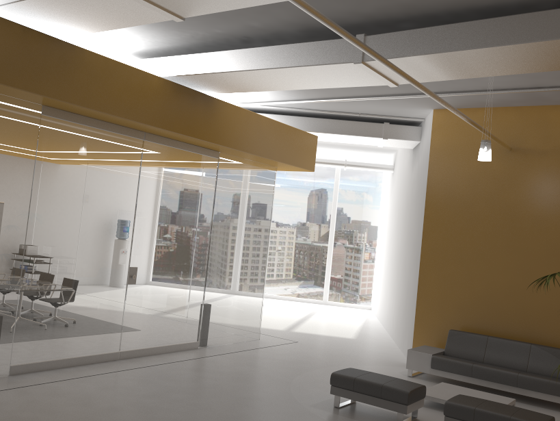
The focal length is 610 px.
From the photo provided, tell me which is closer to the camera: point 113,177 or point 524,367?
point 113,177

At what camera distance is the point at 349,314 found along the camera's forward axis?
1698 cm

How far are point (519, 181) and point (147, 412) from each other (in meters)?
6.87

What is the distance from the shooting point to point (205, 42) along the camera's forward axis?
322 inches

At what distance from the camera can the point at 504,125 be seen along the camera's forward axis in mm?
10148

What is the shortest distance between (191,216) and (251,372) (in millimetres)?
2610

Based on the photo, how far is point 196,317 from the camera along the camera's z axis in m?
9.96

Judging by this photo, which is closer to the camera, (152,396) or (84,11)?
(84,11)

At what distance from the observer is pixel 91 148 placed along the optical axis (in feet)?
26.2

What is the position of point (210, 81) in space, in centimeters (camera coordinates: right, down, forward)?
(-97, -181, 847)

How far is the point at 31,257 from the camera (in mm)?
7338

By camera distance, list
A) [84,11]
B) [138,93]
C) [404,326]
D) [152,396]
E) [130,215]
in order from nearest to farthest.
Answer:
[84,11] → [152,396] → [138,93] → [130,215] → [404,326]

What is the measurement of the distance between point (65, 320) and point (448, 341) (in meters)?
5.94

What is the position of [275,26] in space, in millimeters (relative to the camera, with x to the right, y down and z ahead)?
(-59, -2225, 7297)

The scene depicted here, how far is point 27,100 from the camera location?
715cm

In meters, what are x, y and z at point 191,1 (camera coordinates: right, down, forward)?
(-0.83, -1.97, 5.66)

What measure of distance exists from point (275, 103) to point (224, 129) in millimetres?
2233

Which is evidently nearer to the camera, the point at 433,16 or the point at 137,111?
the point at 433,16

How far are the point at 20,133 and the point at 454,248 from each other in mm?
7077

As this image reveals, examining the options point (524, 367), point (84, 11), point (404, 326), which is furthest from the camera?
point (404, 326)

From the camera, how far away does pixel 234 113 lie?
963 cm

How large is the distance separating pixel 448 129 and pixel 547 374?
14.0 feet

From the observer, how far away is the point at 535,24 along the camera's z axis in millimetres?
5777
